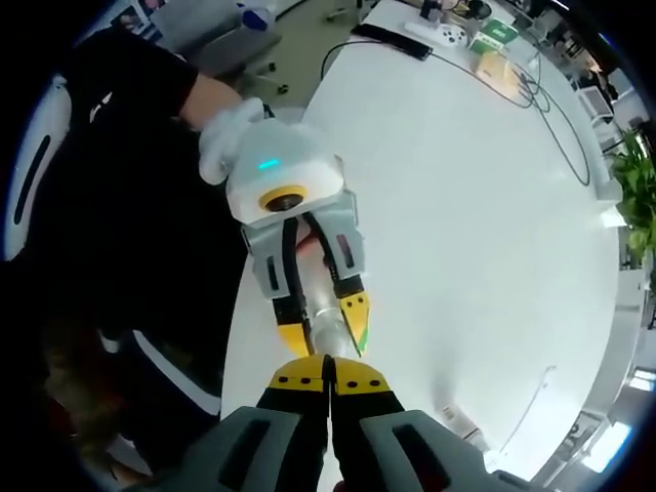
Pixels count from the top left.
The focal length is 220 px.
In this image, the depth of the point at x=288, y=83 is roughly 41.0 in.
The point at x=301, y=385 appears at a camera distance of 3.0 in.
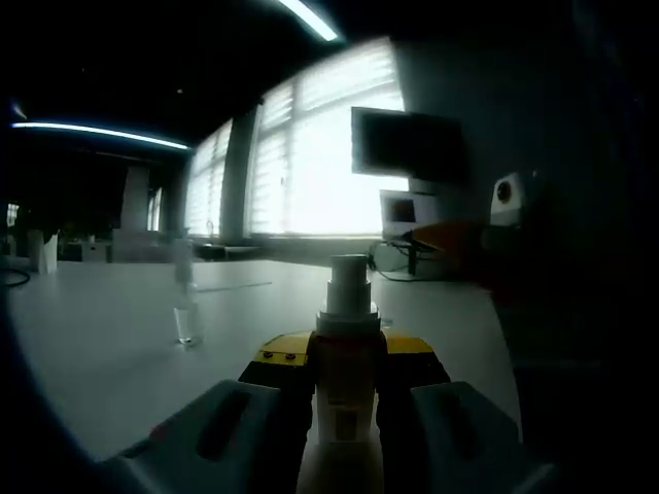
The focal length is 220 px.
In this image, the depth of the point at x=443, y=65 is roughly 39.1 in.
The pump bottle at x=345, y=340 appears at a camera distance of 3.3 in.
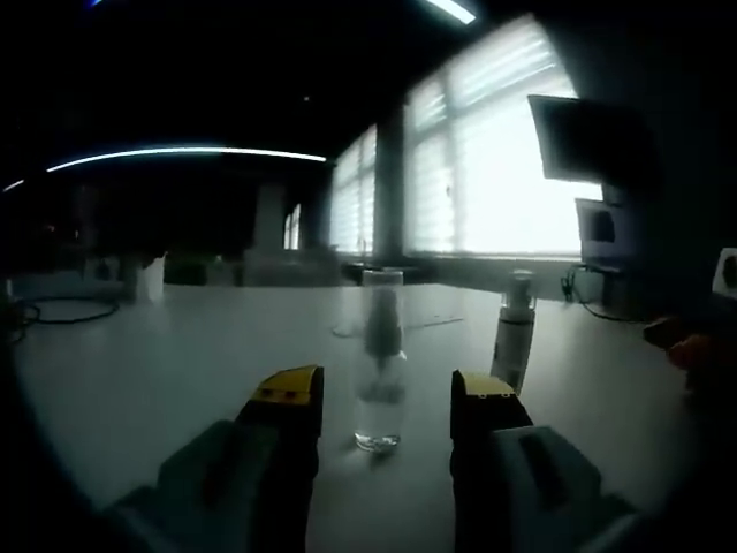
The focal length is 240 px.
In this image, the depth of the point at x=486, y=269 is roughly 57.0 in.
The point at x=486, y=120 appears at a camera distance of 52.9 in.
